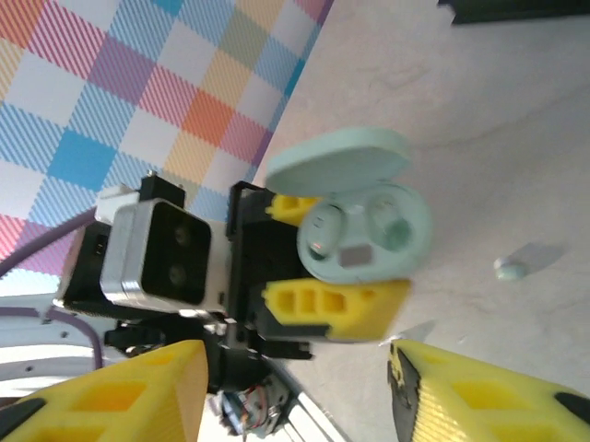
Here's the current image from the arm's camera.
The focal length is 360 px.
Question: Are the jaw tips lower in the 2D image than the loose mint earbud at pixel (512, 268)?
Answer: Yes

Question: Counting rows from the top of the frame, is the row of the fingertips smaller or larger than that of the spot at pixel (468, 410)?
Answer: Smaller

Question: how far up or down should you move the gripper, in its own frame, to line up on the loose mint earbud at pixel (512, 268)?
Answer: Down by 116 millimeters

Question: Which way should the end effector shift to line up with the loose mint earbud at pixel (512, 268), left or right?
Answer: Right

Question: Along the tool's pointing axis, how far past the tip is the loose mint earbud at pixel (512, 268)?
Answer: 218 millimeters

